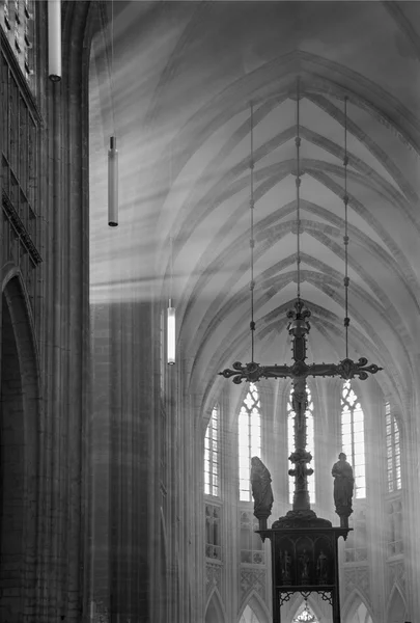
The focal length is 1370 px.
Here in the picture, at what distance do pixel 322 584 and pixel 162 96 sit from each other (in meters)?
9.38

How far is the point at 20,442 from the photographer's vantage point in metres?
14.8

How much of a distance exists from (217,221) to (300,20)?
26.3 ft

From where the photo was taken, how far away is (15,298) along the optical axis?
14516 mm

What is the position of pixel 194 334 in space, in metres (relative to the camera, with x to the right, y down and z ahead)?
(-0.42, 0.63, 36.81)

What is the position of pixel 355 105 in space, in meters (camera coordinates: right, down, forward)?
(2.92, -4.14, 27.61)

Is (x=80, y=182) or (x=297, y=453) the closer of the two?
(x=80, y=182)

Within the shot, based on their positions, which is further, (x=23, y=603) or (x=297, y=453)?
(x=297, y=453)

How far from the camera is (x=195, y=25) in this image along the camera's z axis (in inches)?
957

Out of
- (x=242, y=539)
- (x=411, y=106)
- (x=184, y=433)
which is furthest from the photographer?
(x=242, y=539)

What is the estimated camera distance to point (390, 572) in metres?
42.3

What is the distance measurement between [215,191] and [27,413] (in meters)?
16.1

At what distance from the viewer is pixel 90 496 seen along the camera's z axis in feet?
68.2

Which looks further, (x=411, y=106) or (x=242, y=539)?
(x=242, y=539)

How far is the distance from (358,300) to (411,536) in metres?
6.86

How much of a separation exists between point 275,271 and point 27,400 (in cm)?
2341

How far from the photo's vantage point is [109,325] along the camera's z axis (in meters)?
22.5

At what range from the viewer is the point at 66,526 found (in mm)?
15391

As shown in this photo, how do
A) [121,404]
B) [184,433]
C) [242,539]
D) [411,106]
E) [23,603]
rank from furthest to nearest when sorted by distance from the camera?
[242,539], [184,433], [411,106], [121,404], [23,603]

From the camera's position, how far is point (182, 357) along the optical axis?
36031 millimetres

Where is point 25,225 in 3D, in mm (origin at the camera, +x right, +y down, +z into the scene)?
(-1976, -916, 14711)

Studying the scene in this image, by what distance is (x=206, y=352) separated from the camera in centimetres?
3897

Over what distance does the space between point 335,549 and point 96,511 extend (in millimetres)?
5269
